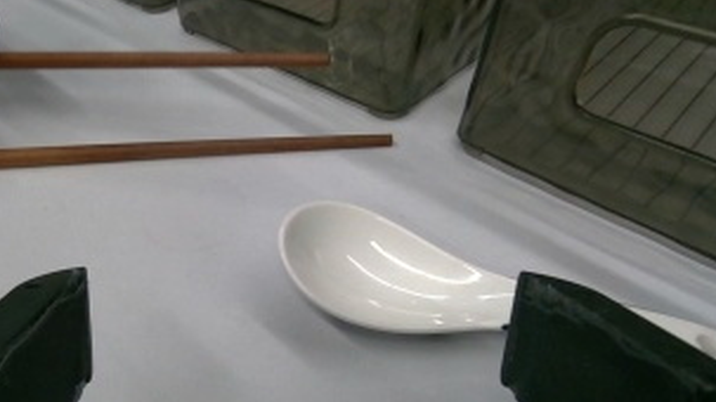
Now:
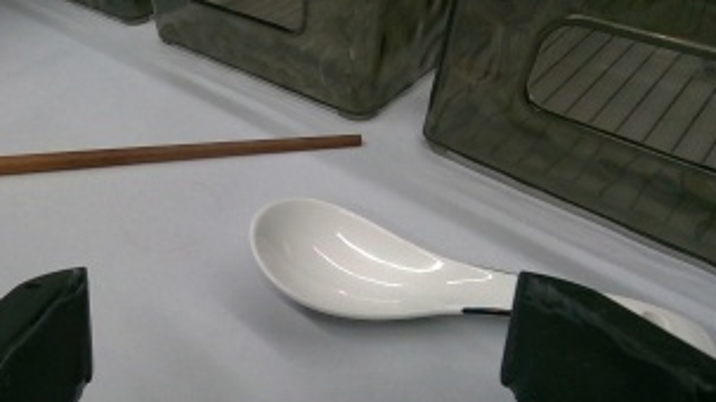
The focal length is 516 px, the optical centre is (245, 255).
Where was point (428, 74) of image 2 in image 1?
[462, 72]
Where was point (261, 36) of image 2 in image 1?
[288, 28]
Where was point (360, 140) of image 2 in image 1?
[391, 140]
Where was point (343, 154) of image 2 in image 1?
[374, 155]
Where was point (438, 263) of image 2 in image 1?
[475, 275]
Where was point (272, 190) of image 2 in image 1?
[299, 190]
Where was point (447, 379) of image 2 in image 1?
[485, 399]
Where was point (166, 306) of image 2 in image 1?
[189, 311]
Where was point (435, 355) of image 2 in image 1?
[472, 373]
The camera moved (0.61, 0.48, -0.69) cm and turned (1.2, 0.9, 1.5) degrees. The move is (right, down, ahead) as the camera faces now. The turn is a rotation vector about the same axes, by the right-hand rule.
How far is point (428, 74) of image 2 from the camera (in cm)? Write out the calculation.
Match in image 1: (462, 72)
Lens distortion: small
Corrected for the turn = (462, 72) rotated by (-1.2, -0.9, -1.5) degrees = (446, 80)
Shift in x = 446 - 428 = 18 px
Pixels from centre = 446 - 245 = 201 px
Depth = (focal length · move right - pixels from centre · move ahead) / shift = (516 · 0.61 - 201 · (-0.69)) / 18 = (314.76 - (-138.69)) / 18 = 453.45 / 18 = 25.2 cm
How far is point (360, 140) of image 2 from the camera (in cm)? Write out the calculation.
Match in image 1: (391, 140)
Lens distortion: small
Corrected for the turn = (391, 140) rotated by (-1.2, -0.9, -1.5) degrees = (379, 148)
Shift in x = 379 - 360 = 19 px
Pixels from centre = 379 - 245 = 134 px
Depth = (focal length · move right - pixels from centre · move ahead) / shift = (516 · 0.61 - 134 · (-0.69)) / 19 = (314.76 - (-92.46)) / 19 = 407.22 / 19 = 21.4 cm
